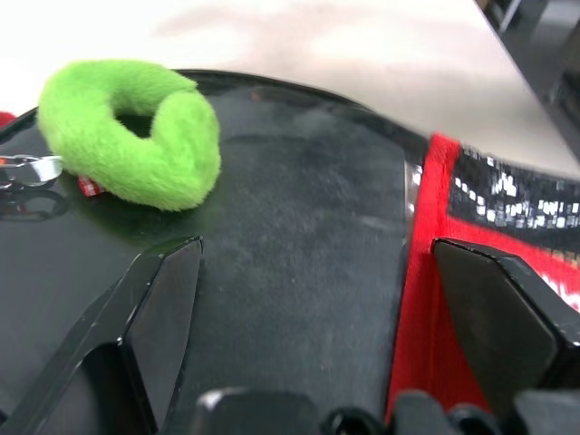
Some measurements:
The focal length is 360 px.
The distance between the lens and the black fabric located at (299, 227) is 120 mm.
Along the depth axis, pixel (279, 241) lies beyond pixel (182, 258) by 29 mm.
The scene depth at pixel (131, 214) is 120 mm.
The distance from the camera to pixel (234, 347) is 93 mm.
